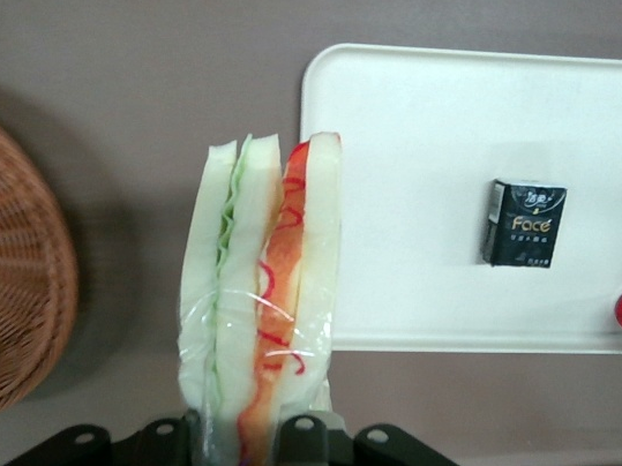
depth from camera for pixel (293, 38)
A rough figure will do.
Looks like 355 mm.
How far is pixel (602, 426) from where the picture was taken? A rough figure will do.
The camera is 466 mm from pixel (602, 426).
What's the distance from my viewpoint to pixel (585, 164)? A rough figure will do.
Around 388 mm.
